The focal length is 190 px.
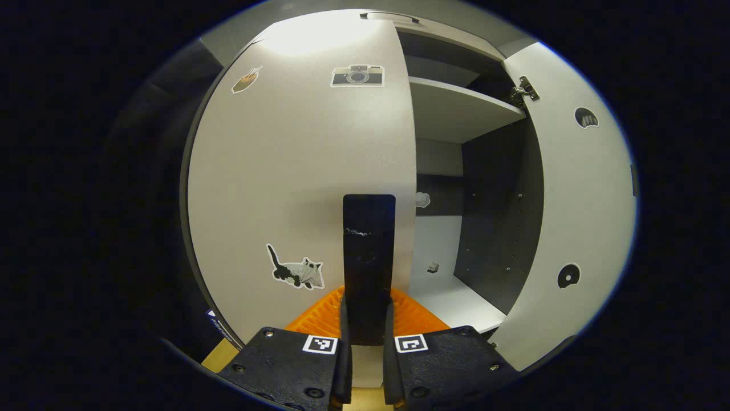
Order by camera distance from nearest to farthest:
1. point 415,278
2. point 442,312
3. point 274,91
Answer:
1. point 274,91
2. point 442,312
3. point 415,278

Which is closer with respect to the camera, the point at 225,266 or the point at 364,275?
the point at 364,275

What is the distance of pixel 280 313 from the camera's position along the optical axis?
14.6 cm

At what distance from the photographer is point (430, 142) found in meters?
0.386

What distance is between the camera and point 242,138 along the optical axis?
0.132m

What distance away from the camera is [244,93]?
12.6 cm

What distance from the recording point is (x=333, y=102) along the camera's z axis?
0.131 m

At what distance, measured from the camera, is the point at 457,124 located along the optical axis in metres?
0.275

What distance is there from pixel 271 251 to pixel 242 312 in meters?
0.119

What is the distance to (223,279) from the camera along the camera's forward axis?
14.2cm

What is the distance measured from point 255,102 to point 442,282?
56.4 cm

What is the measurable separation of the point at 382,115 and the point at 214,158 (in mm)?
169

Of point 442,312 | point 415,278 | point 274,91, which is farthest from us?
point 415,278

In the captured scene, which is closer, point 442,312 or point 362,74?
point 362,74

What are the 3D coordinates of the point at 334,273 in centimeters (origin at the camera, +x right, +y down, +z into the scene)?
(-2.5, 6.2, 14.2)

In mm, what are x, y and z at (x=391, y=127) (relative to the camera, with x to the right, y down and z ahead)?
(22, -74, 133)

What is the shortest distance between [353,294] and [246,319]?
17.1 centimetres

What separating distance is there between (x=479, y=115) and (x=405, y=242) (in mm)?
268

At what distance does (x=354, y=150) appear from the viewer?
0.134m

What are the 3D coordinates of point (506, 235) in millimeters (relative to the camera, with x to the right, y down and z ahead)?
(272, 59, 268)

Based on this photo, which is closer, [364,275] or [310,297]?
[364,275]

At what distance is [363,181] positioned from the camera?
13.5 cm

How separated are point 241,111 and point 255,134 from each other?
43mm
